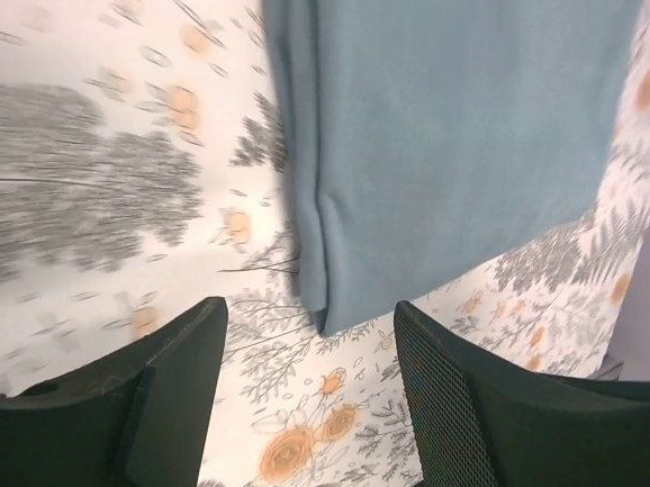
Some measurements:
[request] Which one is closer to the lens, the spot at pixel x=198, y=179 or the spot at pixel x=508, y=373, in this image?
a) the spot at pixel x=198, y=179 b) the spot at pixel x=508, y=373
[reply] b)
[request] Which is closest to the camera between the spot at pixel x=477, y=400 and the spot at pixel x=107, y=205?
a) the spot at pixel x=477, y=400 b) the spot at pixel x=107, y=205
[reply] a)
[request] Depth difference? the spot at pixel x=493, y=321 vs. the spot at pixel x=79, y=213.
a) 0.59 m b) 0.42 m c) 0.21 m d) 0.30 m
[reply] c)
[request] From where this photo was taken, how far away is the spot at pixel x=17, y=278?
a) 0.65 m b) 0.08 m c) 0.32 m d) 0.16 m
[reply] d)
